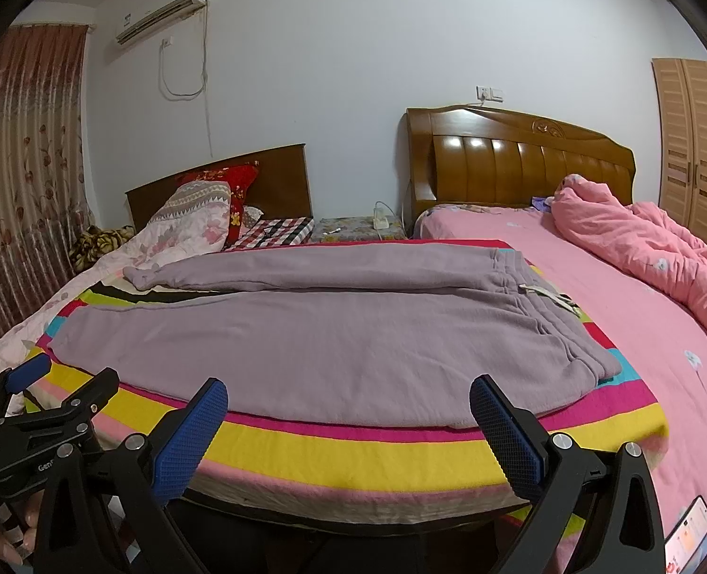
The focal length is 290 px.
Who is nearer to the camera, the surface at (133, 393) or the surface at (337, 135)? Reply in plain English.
Pretty sure it's the surface at (133, 393).
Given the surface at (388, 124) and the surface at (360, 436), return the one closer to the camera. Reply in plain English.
The surface at (360, 436) is nearer.
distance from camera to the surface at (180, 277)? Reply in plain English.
About 52.8 cm.
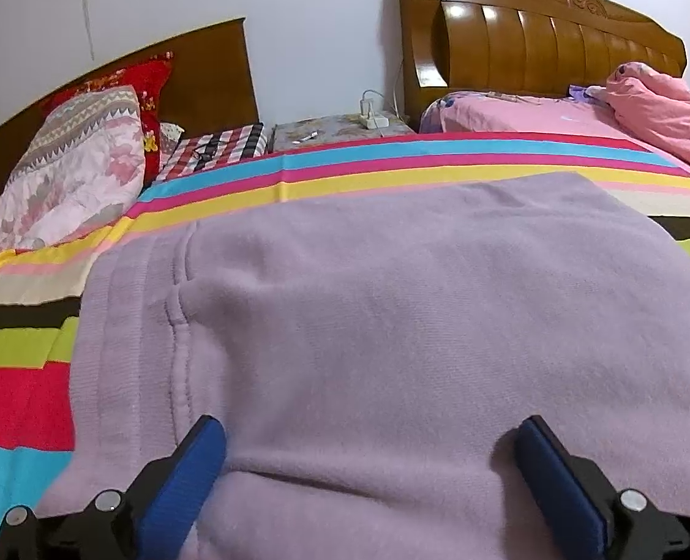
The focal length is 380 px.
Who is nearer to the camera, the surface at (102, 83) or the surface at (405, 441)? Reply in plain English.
Pretty sure it's the surface at (405, 441).
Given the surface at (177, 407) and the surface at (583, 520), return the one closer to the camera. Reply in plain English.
The surface at (583, 520) is nearer.
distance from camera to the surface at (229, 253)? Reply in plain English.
About 14.6 cm.
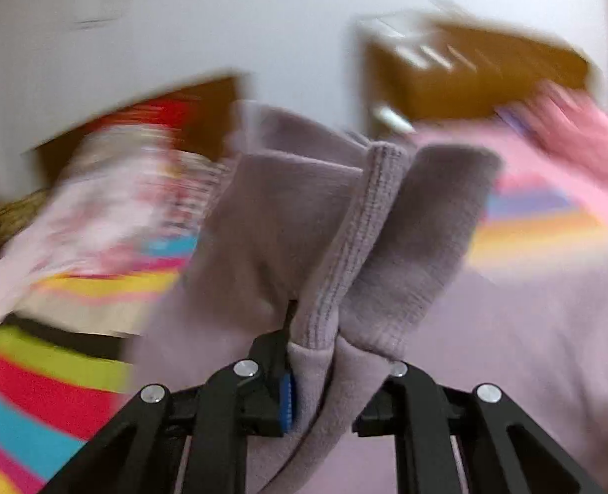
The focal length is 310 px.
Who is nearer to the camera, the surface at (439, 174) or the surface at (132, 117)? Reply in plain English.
Pretty sure it's the surface at (439, 174).
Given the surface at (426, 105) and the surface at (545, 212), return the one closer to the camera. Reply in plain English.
The surface at (545, 212) is nearer.
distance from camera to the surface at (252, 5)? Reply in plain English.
About 109.5 cm.
